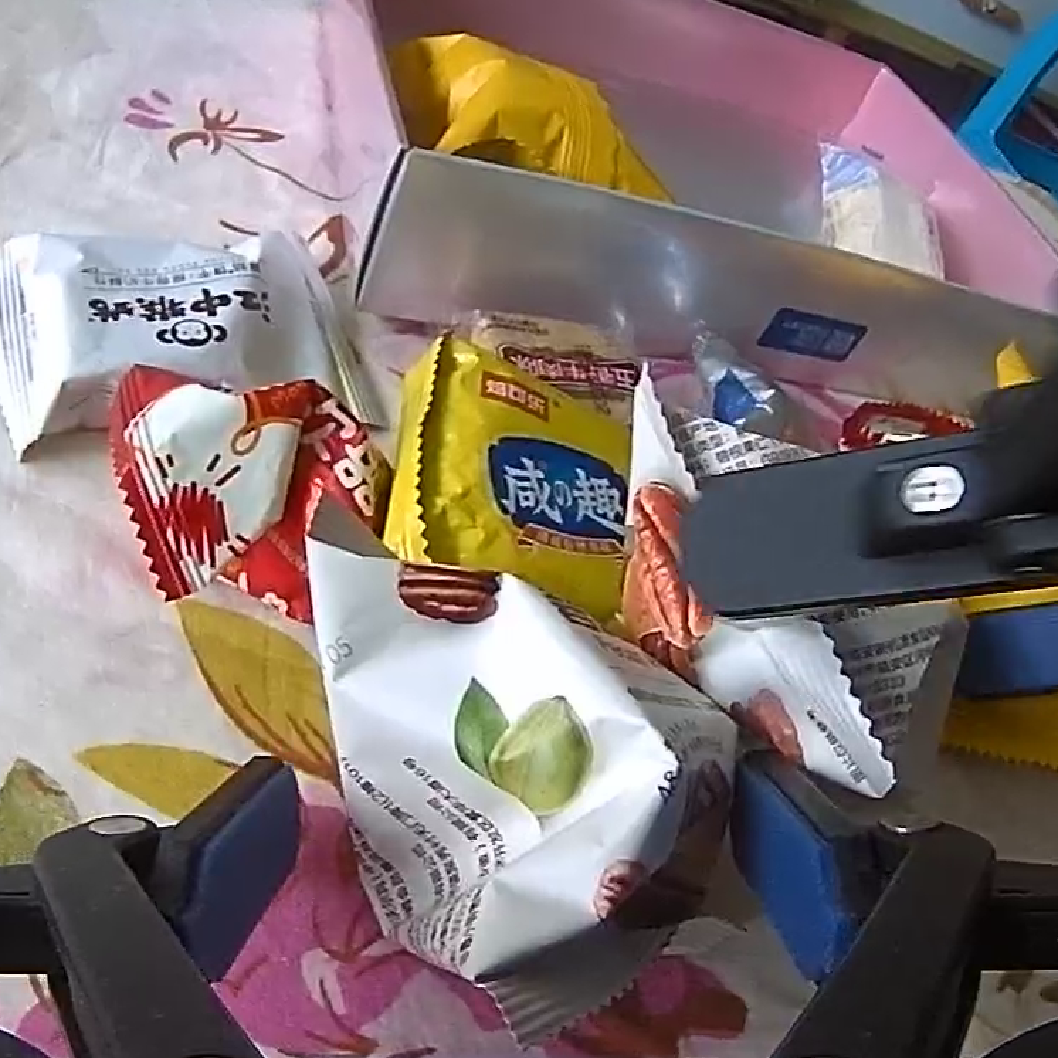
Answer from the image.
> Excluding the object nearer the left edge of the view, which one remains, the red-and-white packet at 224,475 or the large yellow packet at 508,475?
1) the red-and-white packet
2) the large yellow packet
2) the large yellow packet
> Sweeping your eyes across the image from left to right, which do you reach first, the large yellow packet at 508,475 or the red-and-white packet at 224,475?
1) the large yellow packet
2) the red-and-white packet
2) the red-and-white packet
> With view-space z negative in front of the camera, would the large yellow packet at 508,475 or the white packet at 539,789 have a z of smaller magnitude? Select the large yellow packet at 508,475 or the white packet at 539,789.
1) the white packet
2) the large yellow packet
1) the white packet
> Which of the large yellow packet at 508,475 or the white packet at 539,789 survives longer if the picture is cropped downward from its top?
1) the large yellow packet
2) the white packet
2) the white packet
